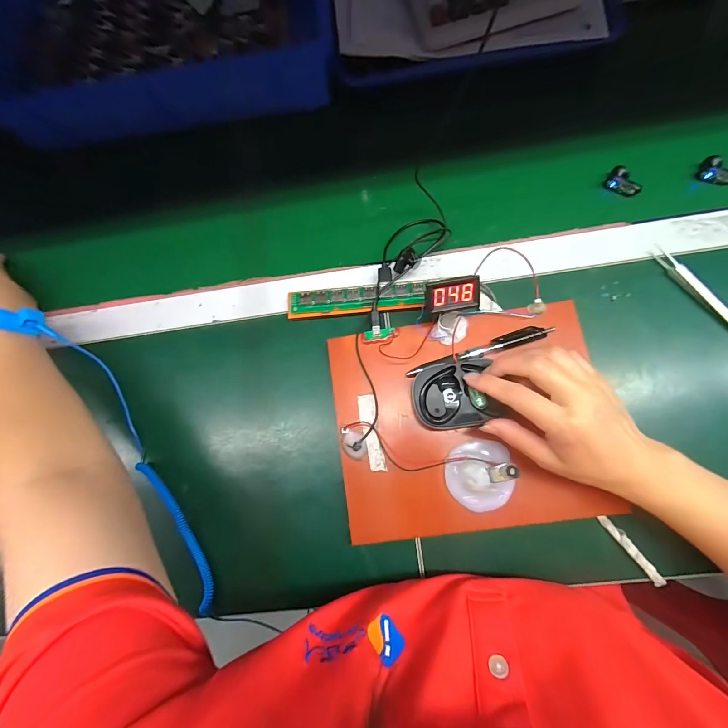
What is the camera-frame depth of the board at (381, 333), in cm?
35.4
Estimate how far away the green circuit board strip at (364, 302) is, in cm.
36.0
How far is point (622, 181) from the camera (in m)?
0.363
